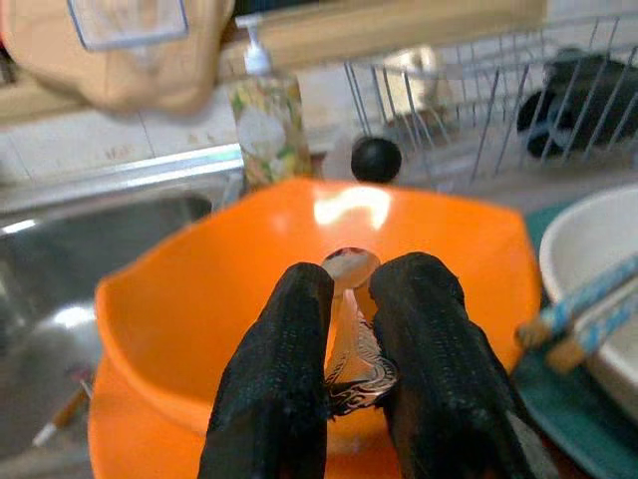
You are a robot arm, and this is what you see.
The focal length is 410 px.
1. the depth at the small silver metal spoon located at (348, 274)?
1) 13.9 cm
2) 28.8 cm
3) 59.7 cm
1)
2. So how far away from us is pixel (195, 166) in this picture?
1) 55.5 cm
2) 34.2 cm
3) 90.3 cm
1)
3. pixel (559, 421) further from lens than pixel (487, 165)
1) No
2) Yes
1)
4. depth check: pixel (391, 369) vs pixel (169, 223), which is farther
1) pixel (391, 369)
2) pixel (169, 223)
2)
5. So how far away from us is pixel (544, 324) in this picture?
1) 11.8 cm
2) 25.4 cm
1)
